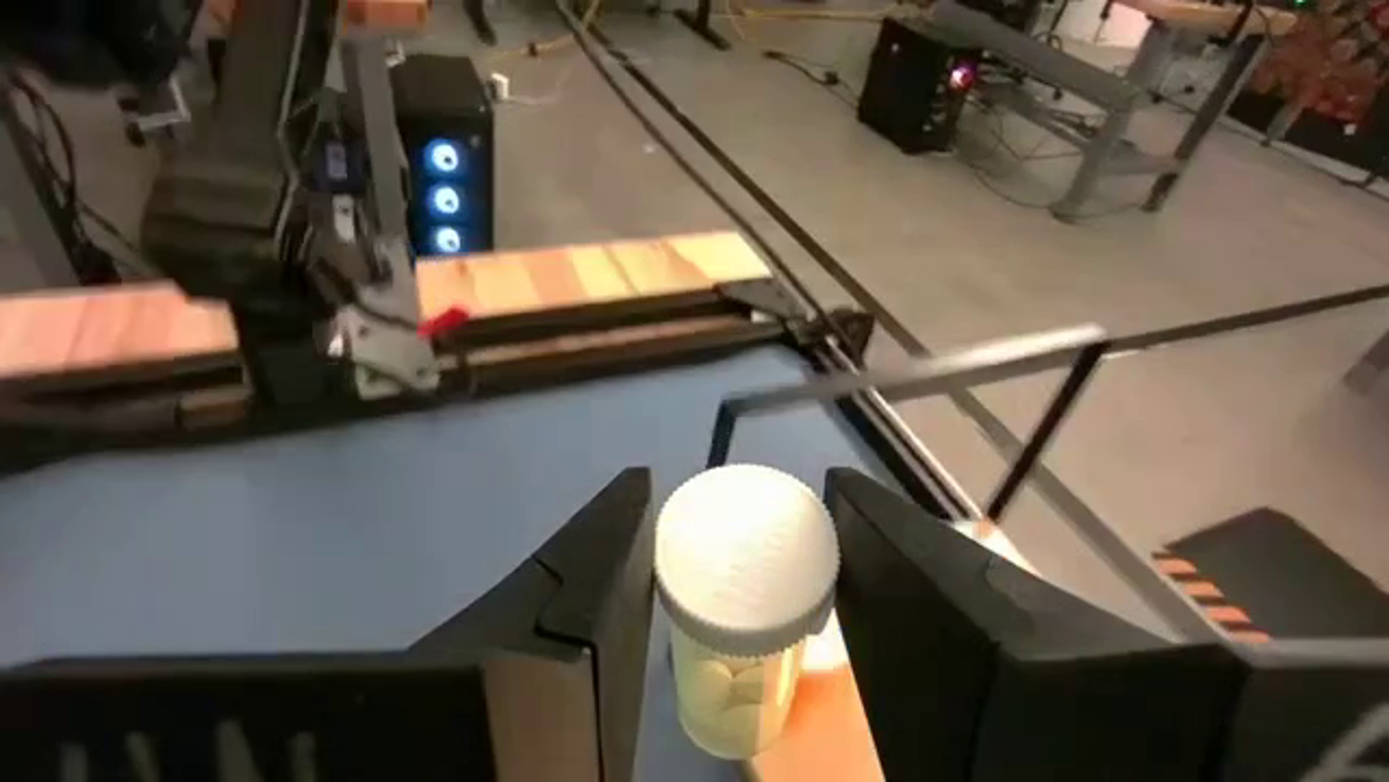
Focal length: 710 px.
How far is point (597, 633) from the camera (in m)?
0.062
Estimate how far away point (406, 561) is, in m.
0.385
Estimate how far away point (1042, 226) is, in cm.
292.9
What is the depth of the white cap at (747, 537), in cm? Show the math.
Actual span ≈ 2.5 cm
Edges: (747, 465), (747, 654)
Span in the image = 654 - 465 = 189 px
Distance from the camera = focal length · actual span / span in the image = 710 · 2.5 / 189 = 9.4 cm
